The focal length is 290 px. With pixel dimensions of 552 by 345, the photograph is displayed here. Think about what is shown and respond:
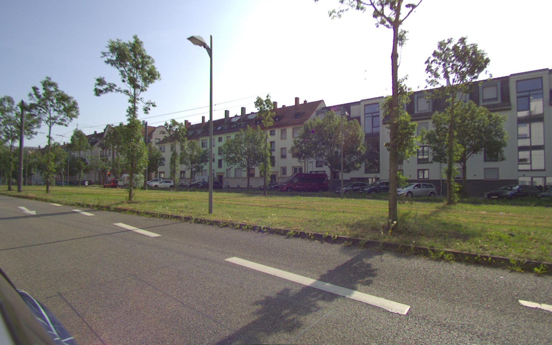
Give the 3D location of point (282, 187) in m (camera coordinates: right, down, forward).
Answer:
(1.26, 1.82, 33.51)

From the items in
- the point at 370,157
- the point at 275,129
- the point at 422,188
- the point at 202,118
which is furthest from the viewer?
the point at 202,118

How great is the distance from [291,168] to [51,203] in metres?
34.1

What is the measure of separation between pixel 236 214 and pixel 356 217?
4121 mm

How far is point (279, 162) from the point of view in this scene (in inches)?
1900

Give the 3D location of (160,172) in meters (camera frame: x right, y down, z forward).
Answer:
(-26.93, 0.22, 69.61)

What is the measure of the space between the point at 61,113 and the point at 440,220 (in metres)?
27.6

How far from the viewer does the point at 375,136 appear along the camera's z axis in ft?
128

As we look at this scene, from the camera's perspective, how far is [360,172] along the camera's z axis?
3979cm

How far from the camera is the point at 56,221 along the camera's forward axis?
10028 mm

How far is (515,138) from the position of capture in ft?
98.4

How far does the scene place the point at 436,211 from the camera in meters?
11.9

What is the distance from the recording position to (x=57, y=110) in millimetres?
21675

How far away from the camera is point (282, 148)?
48.1 meters

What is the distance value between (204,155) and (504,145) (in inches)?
1605

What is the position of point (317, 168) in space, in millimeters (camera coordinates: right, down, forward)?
(6964, -415, 43918)

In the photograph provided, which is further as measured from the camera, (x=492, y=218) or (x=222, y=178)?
(x=222, y=178)

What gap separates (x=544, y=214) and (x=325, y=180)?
2412cm

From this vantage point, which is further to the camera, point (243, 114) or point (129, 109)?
point (243, 114)

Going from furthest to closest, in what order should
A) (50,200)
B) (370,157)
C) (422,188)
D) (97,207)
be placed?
(370,157), (422,188), (50,200), (97,207)

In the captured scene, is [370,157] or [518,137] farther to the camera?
[370,157]

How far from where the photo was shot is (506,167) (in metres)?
30.4

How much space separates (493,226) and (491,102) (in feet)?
104
